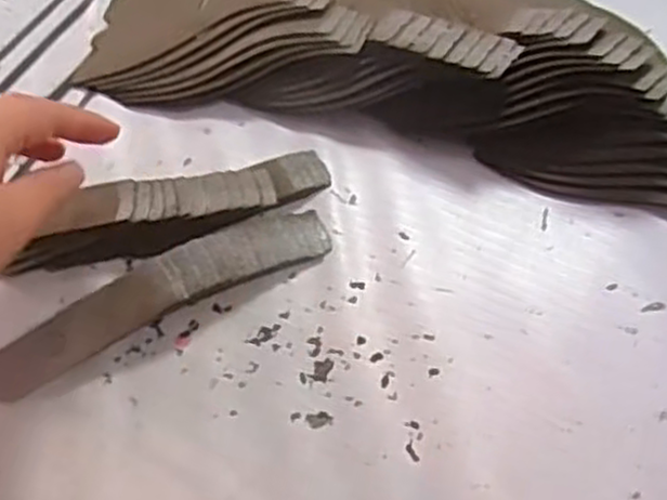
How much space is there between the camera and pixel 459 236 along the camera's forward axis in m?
0.448

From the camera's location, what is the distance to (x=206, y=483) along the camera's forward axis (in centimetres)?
37.5

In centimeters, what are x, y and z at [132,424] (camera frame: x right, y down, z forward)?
(-9.9, 8.6, 39.0)

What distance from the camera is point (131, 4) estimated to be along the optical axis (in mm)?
555

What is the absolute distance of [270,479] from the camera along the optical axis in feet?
1.231

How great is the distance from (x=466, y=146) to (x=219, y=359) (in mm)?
189

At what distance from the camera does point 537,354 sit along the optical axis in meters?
0.407

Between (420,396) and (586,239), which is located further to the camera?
(586,239)

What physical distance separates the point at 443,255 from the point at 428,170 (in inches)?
2.28

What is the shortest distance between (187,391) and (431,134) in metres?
0.205

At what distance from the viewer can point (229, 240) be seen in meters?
0.424

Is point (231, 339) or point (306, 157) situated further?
point (306, 157)

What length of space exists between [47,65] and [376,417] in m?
0.324

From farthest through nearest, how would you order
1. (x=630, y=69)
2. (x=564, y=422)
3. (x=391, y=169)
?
1. (x=391, y=169)
2. (x=630, y=69)
3. (x=564, y=422)

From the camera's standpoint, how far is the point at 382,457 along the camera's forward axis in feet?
1.242

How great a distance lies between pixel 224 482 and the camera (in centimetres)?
37.5

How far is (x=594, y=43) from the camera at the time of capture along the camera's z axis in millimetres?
441

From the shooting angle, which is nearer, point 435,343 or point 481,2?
point 435,343

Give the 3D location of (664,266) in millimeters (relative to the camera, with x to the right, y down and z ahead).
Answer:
(174, 9, 432)

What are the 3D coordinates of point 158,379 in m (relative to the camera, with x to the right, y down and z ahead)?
(-0.089, 0.066, 0.405)

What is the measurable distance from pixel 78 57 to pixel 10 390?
0.236 m

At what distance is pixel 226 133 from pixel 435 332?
18.1cm

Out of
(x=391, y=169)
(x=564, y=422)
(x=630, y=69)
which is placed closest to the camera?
(x=564, y=422)
